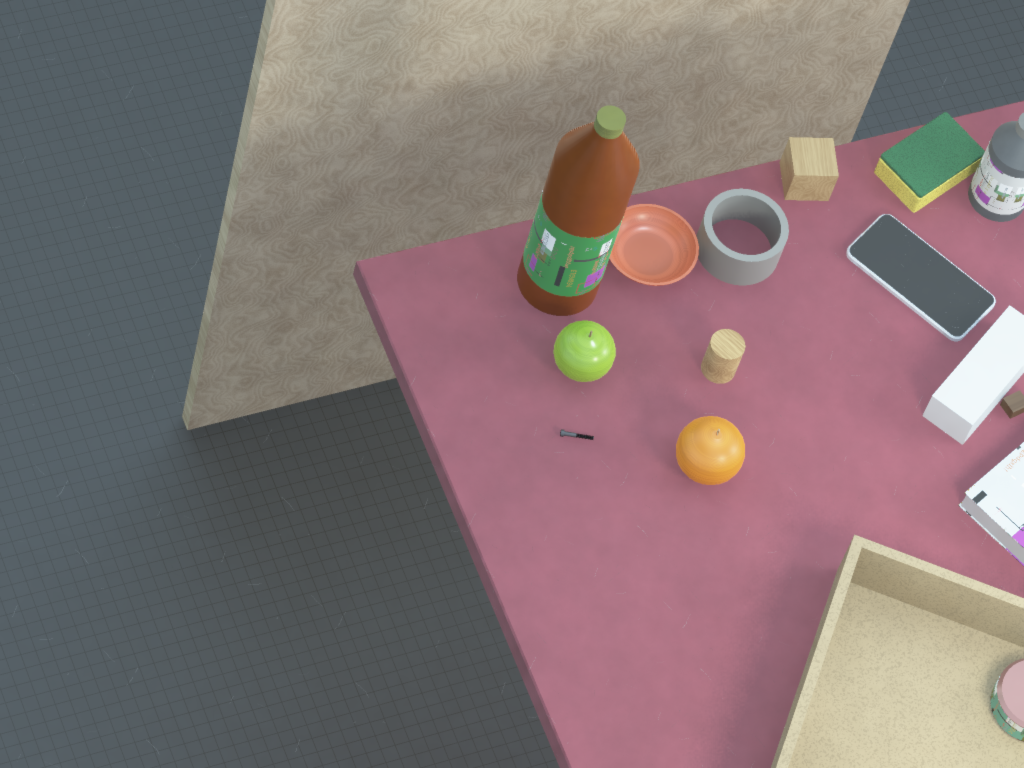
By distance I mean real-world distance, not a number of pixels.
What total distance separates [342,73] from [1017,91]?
1.386 meters

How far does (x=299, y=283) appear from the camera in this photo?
5207mm

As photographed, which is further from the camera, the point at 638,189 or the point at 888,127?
the point at 888,127

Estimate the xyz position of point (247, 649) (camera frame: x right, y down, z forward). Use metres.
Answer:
(-0.319, 0.321, 5.283)

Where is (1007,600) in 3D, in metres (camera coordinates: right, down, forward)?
(0.506, 0.221, 4.466)

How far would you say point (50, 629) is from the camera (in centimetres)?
525.3

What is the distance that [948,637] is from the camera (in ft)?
14.816

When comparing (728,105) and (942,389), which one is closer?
(942,389)

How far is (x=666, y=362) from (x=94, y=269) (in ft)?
3.711

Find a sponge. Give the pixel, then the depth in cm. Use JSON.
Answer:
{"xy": [929, 162], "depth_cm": 478.0}

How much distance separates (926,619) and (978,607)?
2.41 inches

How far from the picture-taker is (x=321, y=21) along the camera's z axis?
4.720m

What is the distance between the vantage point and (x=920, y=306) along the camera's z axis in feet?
15.468

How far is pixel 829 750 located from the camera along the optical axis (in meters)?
4.425

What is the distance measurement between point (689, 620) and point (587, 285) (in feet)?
1.248

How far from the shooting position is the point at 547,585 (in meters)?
4.472

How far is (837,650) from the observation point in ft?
14.718

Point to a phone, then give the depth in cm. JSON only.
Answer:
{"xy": [921, 277], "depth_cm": 473.4}

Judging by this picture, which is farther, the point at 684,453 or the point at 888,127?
the point at 888,127
